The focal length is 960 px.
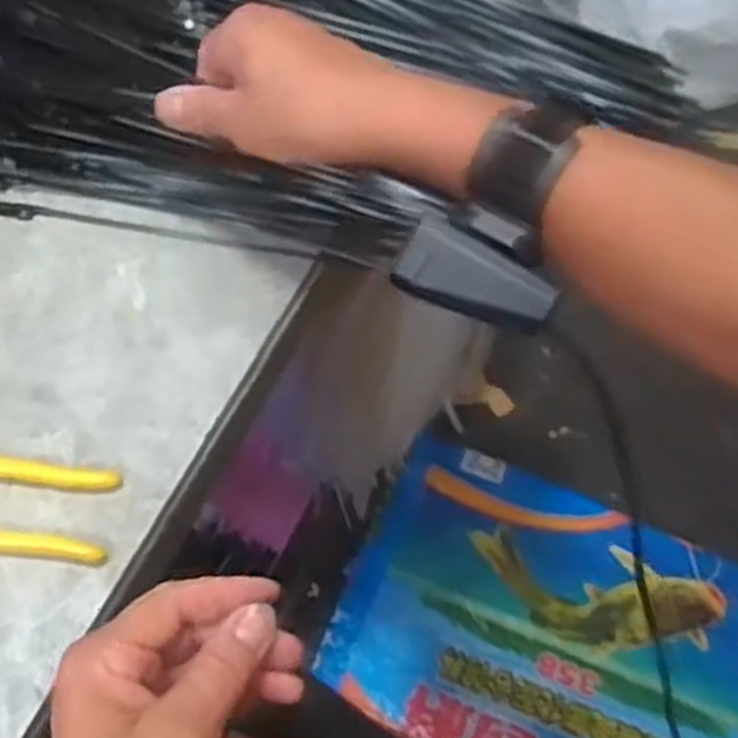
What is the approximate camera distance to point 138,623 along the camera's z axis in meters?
0.354

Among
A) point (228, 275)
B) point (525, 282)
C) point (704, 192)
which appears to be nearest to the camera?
point (704, 192)

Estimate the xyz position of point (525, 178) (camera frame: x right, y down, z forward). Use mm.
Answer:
(62, -76, 400)

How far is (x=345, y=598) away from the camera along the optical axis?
4.040ft

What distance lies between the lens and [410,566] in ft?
4.117

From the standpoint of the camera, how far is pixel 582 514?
52.83 inches

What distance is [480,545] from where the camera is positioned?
128.9 centimetres

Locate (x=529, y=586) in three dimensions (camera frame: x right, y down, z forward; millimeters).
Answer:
(207, 288, 1277)

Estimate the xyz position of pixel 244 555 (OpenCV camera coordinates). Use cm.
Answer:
(-15.7, 23.6, 118.2)

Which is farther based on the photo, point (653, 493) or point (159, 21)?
point (653, 493)

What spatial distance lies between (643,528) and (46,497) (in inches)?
40.18

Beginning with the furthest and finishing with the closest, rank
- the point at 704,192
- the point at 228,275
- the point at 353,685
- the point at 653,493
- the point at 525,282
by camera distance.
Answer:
the point at 653,493 → the point at 353,685 → the point at 228,275 → the point at 525,282 → the point at 704,192

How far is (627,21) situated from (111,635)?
147.8 cm

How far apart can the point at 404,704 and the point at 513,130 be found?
0.933m

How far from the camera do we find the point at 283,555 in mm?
1210

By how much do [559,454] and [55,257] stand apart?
987 millimetres

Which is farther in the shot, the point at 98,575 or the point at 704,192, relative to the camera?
the point at 98,575

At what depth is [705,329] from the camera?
381mm

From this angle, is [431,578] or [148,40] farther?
[431,578]

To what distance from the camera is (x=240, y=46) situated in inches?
17.97

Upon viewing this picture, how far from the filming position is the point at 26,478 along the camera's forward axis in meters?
0.466

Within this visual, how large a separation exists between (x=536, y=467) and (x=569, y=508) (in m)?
0.086

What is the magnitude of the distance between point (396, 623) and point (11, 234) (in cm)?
82.7
